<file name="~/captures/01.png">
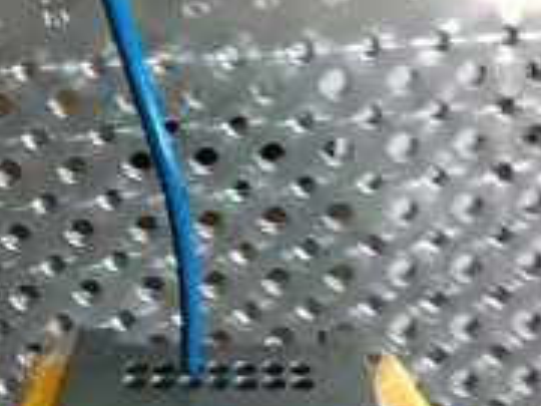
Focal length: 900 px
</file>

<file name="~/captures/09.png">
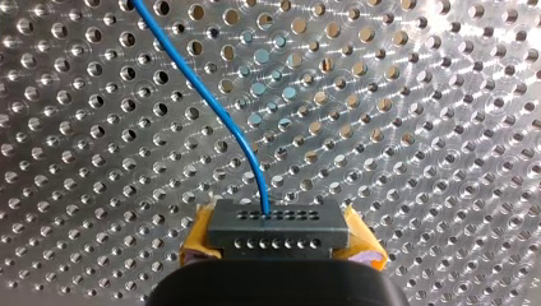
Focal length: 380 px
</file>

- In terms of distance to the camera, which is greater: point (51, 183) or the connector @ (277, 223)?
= point (51, 183)
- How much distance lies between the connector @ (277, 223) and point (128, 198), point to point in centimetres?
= 18.4
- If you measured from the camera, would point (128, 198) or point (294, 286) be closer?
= point (294, 286)
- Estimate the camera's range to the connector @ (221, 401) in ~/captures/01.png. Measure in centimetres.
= 11.5
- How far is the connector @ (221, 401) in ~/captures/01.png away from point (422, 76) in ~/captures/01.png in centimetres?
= 17.8
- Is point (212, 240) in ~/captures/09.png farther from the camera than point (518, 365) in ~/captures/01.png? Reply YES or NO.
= NO.
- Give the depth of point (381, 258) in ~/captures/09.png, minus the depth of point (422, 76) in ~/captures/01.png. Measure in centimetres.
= -15.9
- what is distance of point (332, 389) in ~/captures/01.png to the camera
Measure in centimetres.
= 11.8
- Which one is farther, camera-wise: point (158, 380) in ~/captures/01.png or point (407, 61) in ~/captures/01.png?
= point (407, 61) in ~/captures/01.png
